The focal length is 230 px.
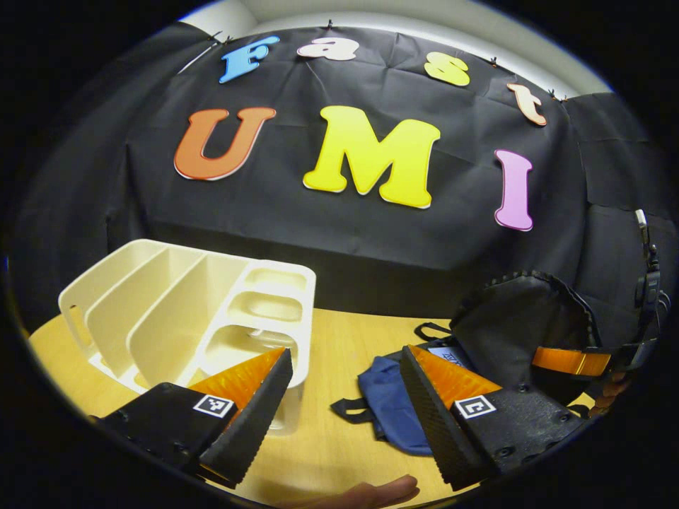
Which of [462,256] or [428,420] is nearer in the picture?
[428,420]

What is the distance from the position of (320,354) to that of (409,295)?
33.0cm

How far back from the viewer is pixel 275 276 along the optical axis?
308 mm

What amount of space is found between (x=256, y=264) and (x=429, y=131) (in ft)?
1.970

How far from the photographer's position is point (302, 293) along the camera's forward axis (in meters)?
0.276

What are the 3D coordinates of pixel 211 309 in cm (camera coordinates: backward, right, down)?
(-32.6, -21.5, 10.3)

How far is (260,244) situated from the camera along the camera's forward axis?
551mm

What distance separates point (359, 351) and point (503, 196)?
628 millimetres

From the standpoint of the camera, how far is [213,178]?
51.8cm

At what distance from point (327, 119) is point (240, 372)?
0.655m

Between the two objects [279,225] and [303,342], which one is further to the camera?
[279,225]

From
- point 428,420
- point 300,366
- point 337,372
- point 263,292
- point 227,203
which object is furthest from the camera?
point 227,203

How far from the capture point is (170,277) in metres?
0.309

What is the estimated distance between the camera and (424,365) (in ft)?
0.366

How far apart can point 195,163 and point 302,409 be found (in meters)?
0.696

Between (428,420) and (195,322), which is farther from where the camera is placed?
(195,322)

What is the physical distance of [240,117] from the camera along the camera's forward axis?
506mm

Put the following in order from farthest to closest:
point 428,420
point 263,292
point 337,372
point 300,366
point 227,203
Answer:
point 227,203 > point 337,372 > point 263,292 > point 300,366 > point 428,420

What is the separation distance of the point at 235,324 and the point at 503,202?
72.2 cm

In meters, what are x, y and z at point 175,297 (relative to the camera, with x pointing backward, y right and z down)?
(-0.231, -0.213, 0.062)

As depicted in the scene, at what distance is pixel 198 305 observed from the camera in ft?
0.999

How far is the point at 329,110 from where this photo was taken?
1.714 feet

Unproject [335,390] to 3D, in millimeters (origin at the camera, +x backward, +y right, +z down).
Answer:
(-292, -10, 239)
